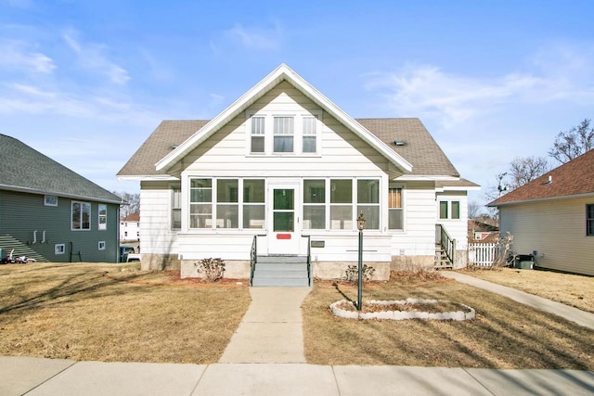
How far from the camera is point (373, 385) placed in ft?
14.5

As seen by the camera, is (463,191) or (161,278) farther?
(463,191)

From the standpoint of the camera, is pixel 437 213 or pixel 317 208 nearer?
pixel 317 208

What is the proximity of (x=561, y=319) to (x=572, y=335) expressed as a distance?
114 centimetres

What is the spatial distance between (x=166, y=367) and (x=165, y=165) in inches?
311

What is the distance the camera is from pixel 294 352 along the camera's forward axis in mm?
5438

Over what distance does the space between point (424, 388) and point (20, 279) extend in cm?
1167

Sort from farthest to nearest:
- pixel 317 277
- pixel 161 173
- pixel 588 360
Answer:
pixel 161 173 → pixel 317 277 → pixel 588 360

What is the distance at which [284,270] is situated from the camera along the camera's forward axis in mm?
11094

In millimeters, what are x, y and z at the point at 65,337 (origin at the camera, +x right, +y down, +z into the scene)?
(-3698, 2224, 5891)

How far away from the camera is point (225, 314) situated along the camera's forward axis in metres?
7.48

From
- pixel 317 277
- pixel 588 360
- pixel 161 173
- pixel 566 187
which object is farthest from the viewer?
pixel 566 187

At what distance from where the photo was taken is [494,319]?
729 cm

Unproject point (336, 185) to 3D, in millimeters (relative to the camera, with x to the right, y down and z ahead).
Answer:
(1277, -391, 11938)

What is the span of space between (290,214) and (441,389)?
26.2 feet

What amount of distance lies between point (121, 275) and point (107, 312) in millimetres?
5408

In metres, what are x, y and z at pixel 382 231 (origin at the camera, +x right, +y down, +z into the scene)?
(2.74, 1.07, 11.76)

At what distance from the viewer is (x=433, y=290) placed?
1021 centimetres

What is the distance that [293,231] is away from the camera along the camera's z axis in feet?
38.7

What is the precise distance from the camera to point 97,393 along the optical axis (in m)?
4.15

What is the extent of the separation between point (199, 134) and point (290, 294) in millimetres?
5551

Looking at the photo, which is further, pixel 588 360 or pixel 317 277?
pixel 317 277

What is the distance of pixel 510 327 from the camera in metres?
6.79
